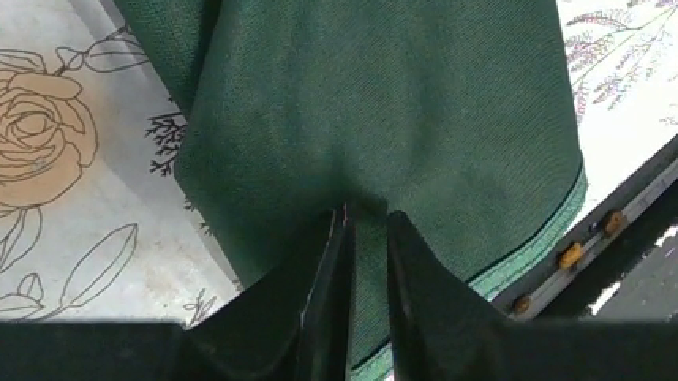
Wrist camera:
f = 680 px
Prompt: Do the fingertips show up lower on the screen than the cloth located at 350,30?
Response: yes

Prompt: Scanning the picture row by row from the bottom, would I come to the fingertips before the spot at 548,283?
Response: no

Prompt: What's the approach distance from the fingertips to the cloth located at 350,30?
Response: 0.015 m

